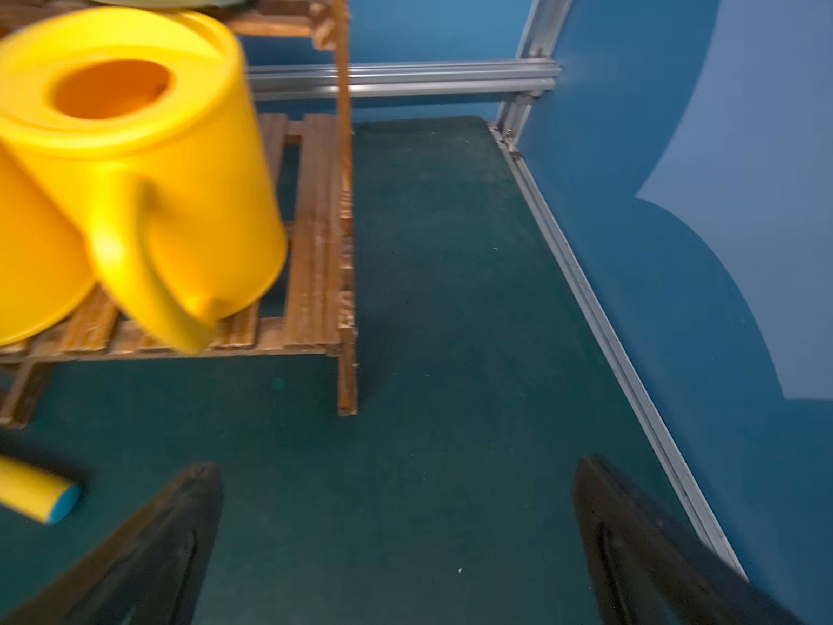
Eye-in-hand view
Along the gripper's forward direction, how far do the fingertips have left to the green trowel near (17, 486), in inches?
4.6
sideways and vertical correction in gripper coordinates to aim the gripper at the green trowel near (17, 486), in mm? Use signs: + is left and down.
275, 162
